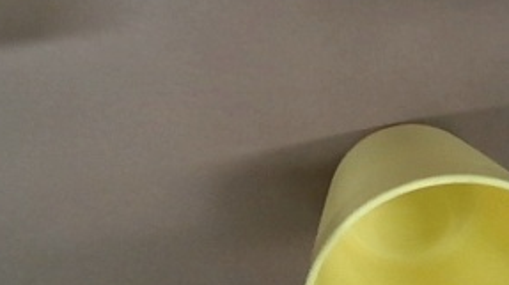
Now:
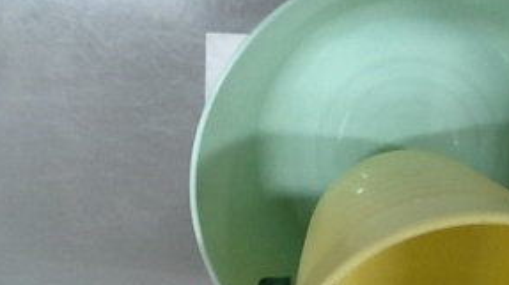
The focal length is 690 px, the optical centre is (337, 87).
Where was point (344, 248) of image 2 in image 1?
moved
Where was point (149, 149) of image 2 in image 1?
out of view
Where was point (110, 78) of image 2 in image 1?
out of view
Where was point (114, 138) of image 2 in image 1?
out of view
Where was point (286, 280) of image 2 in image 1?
on the gripper
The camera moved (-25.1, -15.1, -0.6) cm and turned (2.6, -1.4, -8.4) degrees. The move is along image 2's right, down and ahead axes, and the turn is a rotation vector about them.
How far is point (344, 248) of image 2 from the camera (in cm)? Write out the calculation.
Match in image 1: it moved, so can't triangulate
Estimated depth ~ 13.3 cm
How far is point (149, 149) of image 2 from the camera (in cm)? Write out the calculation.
Match in image 1: out of view, so can't triangulate
Estimated depth ~ 22.4 cm
